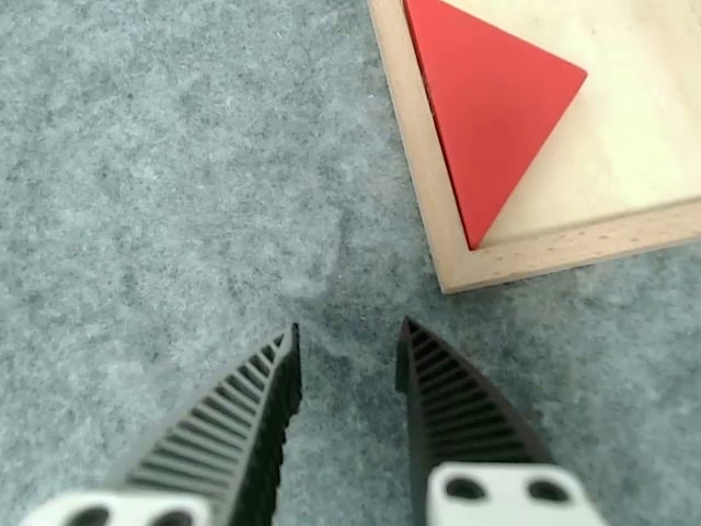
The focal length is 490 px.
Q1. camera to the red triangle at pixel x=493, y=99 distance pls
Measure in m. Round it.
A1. It's roughly 0.14 m from the lens.

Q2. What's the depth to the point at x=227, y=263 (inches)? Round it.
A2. About 6 in.

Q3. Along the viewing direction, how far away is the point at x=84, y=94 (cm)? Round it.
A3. Its depth is about 16 cm.

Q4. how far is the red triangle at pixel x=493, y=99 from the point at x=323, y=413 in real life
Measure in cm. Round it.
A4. I get 10 cm.

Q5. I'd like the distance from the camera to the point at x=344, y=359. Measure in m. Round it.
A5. That's 0.13 m.

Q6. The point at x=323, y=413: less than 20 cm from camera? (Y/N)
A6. Y

